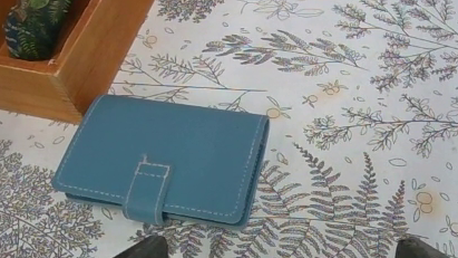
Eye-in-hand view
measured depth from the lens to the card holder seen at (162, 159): 10.3 in
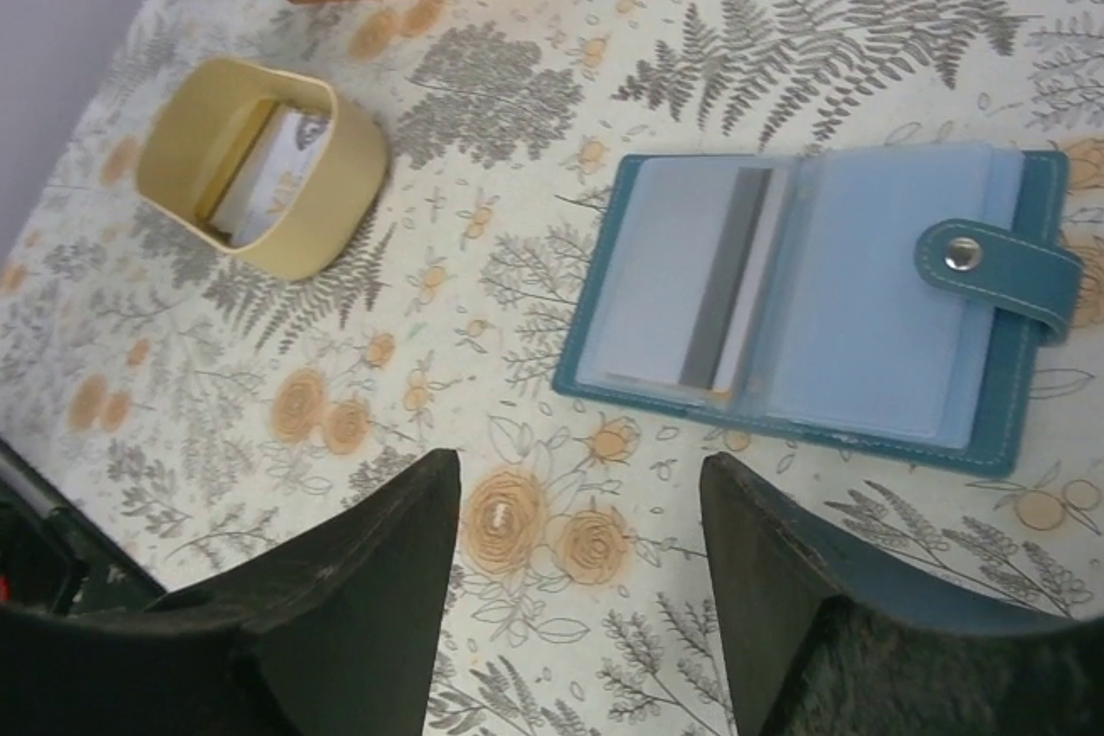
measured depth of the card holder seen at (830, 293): 9.2 in
